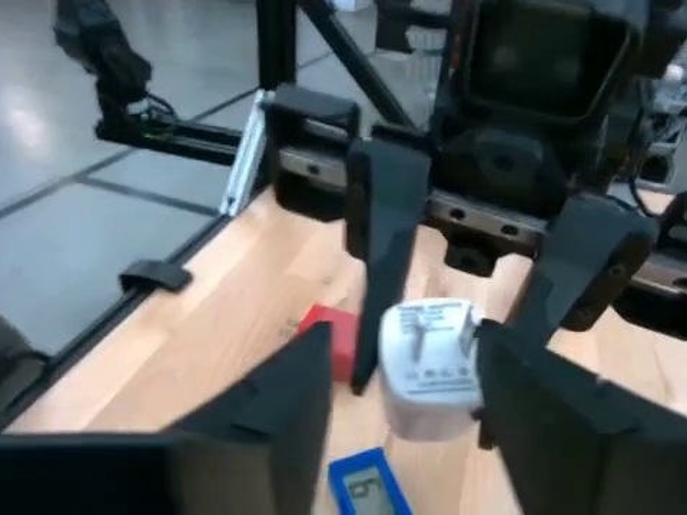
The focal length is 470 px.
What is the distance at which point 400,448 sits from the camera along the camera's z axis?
0.299 metres

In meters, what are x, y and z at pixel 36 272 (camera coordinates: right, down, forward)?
(-1.111, 0.054, 1.701)

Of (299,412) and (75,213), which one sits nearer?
(299,412)

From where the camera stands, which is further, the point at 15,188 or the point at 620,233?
the point at 15,188

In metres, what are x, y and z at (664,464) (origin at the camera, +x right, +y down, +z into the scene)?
(0.034, 0.022, 0.047)

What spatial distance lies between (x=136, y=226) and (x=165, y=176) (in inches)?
19.05

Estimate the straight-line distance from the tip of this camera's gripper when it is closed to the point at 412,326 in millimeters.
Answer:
20

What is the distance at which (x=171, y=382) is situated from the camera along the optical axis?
33.3 centimetres

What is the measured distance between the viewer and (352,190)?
0.558 feet

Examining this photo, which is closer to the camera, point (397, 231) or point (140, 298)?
point (397, 231)

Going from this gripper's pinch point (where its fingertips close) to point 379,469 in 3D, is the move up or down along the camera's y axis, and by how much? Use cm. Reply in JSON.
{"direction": "down", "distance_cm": 10.6}

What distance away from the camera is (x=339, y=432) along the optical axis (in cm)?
30.7

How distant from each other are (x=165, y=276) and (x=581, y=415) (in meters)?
0.403

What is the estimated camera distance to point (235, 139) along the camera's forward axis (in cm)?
64.0

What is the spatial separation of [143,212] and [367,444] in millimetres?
2012

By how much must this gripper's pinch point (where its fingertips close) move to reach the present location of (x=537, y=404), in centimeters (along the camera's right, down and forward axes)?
(1.7, 0.5, -3.5)

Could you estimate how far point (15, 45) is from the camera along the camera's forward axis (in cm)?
396.7

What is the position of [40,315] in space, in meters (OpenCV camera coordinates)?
(-0.985, 0.189, 1.528)

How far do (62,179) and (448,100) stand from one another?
2.557 m

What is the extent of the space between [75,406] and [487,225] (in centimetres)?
29.4

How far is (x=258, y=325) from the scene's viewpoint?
0.384 meters

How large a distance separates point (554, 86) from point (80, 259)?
1.943 meters

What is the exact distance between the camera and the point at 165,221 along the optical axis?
2.026m

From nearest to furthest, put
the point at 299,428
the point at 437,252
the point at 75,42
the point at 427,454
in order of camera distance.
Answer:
the point at 299,428, the point at 427,454, the point at 437,252, the point at 75,42

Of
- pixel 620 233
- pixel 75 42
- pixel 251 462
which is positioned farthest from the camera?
pixel 75 42

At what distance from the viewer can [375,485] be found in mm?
264

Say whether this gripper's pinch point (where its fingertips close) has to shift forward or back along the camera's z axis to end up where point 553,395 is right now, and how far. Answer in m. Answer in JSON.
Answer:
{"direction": "back", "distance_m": 0.040}
